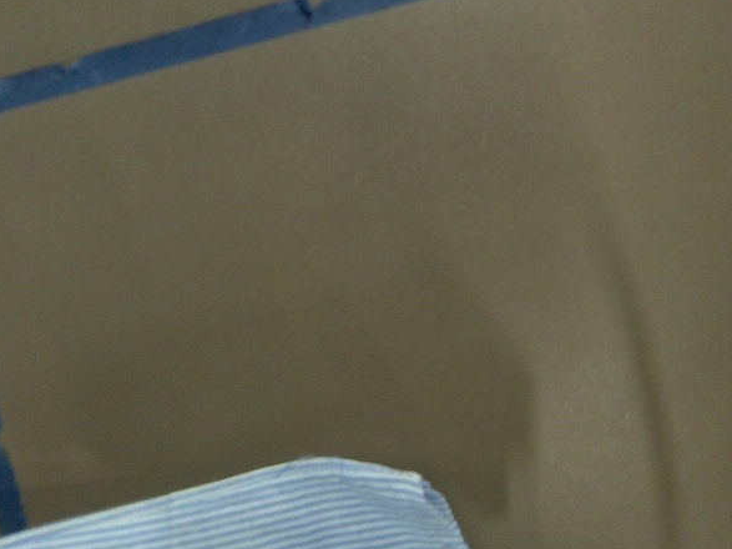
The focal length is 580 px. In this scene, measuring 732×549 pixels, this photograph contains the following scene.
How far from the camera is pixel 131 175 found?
172 mm

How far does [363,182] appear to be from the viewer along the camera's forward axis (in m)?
0.172

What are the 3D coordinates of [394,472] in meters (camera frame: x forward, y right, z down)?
(0.166, 0.008, 0.057)

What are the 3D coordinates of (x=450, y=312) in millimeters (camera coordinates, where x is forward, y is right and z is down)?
(173, 25, 11)

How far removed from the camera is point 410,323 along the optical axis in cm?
17.4

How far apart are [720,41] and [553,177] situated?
62mm

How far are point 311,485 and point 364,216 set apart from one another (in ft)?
0.263

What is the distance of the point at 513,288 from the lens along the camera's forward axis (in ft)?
0.567

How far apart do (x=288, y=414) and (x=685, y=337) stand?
4.75 inches

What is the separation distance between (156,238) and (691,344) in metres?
0.163

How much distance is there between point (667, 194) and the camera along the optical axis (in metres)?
0.171

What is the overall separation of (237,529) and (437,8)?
0.161 meters

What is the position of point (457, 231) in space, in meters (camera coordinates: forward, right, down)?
(0.172, 0.027, -0.013)

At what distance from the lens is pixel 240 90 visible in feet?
0.559

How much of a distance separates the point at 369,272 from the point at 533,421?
6.7 centimetres

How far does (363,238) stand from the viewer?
0.567 ft

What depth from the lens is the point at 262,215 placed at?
0.567 ft

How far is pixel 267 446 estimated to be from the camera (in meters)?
0.176
